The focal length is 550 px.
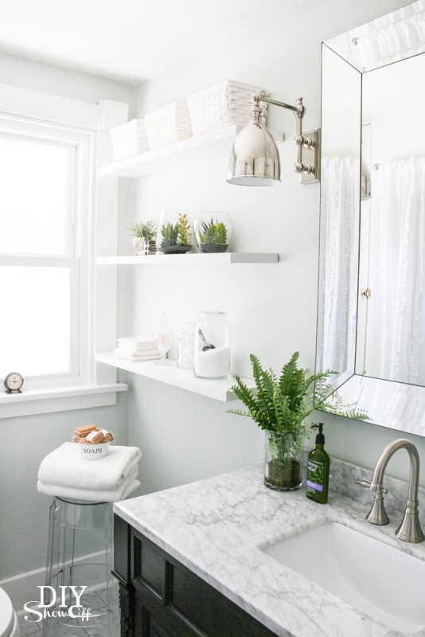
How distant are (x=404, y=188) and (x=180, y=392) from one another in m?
1.36

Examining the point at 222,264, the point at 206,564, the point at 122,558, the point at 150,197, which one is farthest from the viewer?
the point at 150,197

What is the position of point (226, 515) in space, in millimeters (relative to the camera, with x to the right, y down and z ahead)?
(38, 540, 1513)

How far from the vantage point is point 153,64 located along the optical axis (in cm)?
244

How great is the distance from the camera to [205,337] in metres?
2.10

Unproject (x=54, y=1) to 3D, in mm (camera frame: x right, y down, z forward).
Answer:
(-540, -1085, 1887)

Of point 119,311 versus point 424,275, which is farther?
point 119,311

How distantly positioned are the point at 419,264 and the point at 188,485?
946 mm

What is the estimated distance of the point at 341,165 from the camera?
1.67 meters

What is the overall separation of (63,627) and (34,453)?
29.7 inches

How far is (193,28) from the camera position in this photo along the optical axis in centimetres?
206

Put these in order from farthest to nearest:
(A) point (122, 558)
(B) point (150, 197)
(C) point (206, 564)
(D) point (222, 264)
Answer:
(B) point (150, 197) → (D) point (222, 264) → (A) point (122, 558) → (C) point (206, 564)

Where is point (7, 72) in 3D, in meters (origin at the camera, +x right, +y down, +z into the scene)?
(-0.88, -1.06, 2.38)

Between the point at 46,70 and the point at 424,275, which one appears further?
the point at 46,70

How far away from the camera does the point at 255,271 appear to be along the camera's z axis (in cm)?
203

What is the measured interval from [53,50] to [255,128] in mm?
1268

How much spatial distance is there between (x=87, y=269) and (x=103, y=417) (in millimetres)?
743

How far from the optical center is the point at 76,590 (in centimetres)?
263

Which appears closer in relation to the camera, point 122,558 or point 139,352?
point 122,558

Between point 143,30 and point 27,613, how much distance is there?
2536 millimetres

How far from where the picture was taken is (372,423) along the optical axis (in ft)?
5.23

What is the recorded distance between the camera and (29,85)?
244cm

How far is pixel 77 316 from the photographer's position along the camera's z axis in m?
2.73
